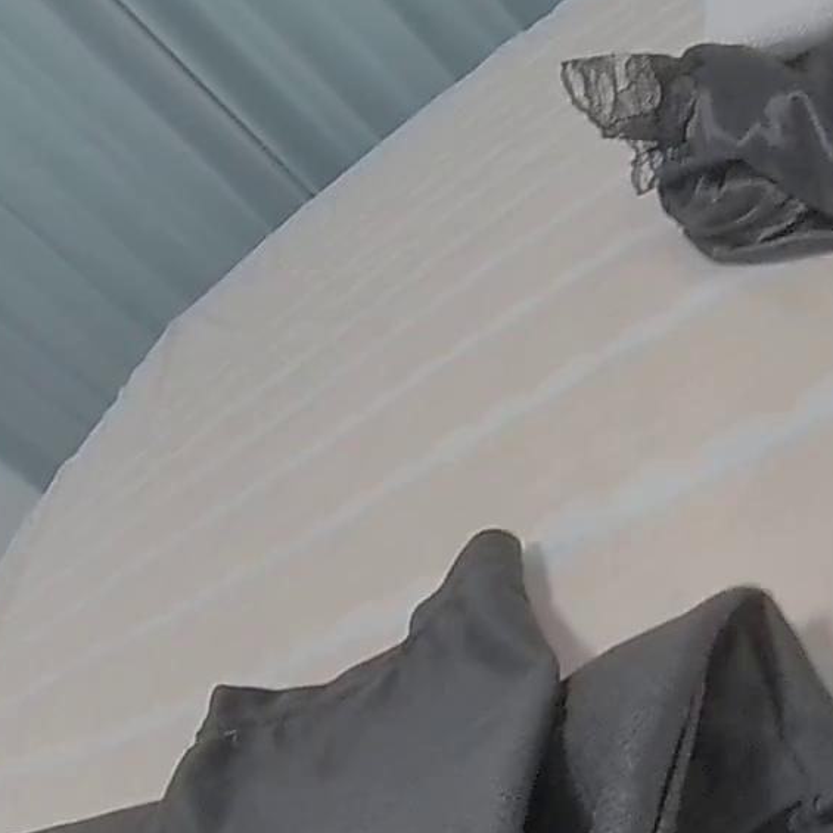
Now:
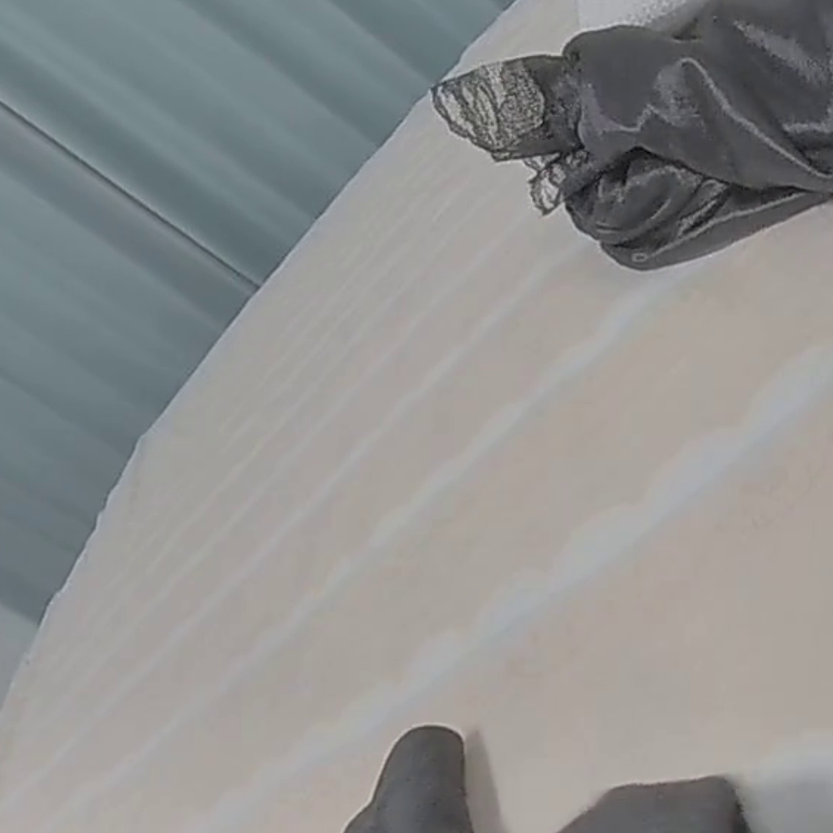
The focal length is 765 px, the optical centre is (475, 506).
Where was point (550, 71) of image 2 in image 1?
[671, 71]
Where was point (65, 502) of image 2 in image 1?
[83, 372]
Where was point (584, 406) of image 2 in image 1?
[651, 371]
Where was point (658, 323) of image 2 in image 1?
[726, 314]
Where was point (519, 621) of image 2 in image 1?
[572, 541]
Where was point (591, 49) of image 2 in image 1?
[712, 60]
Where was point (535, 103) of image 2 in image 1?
[652, 96]
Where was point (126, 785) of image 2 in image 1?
[149, 643]
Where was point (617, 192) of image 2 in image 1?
[712, 192]
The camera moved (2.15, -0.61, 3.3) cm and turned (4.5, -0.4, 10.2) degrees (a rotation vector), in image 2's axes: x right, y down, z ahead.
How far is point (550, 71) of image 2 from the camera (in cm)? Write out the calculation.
Same point in image 1: (671, 71)
Lens distortion: too large to triangulate
Depth by eye ≈ 23.3 cm
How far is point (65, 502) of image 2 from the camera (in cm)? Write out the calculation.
Same point in image 1: (83, 372)
Lens distortion: too large to triangulate
Depth by eye ≈ 203.4 cm
